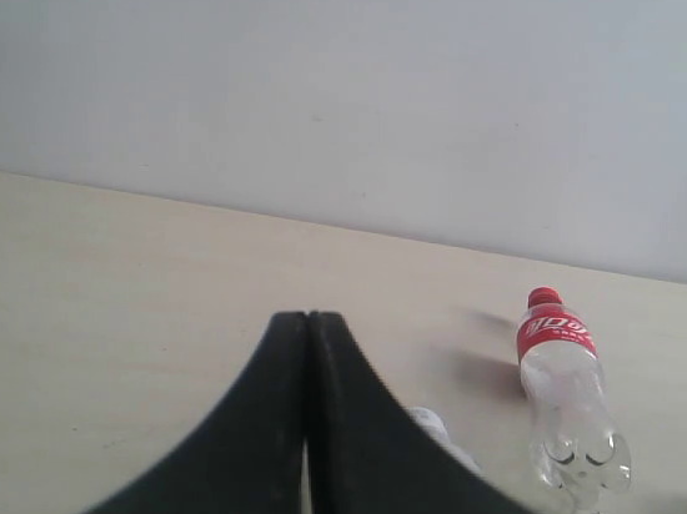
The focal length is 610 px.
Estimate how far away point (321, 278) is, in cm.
60.7
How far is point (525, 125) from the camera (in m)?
0.718
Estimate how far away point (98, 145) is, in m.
0.664
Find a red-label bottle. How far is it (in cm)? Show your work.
Location: (565, 386)
Edge pixels: (531, 409), (605, 384)
Size in pixels = √((605 − 531)² + (409 − 384)²) = 78 px
Real size ≈ 5.1 cm
Depth = focal length × real size ÷ size in pixels = 610 × 5.1 ÷ 78 = 39.9 cm
